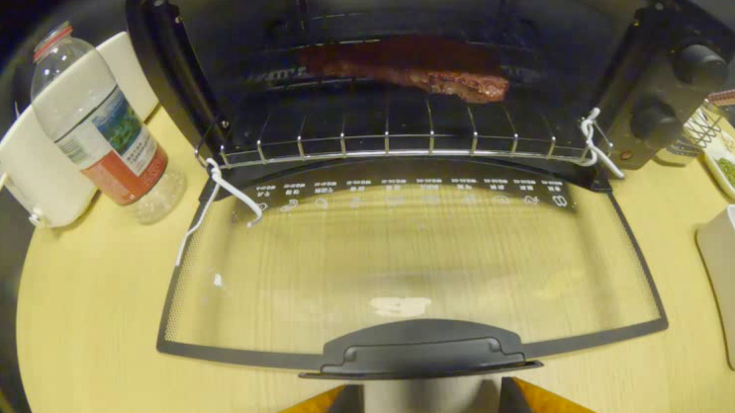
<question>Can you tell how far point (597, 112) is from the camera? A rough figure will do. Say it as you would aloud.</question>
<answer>Fifteen centimetres</answer>
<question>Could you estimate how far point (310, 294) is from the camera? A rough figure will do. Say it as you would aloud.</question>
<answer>Eighteen centimetres</answer>
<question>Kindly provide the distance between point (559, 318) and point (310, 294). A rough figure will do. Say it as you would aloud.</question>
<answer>Fifteen centimetres</answer>
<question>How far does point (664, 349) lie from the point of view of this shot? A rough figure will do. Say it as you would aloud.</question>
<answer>Twelve centimetres</answer>
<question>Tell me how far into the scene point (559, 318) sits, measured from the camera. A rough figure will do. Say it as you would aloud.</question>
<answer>Fifteen centimetres</answer>
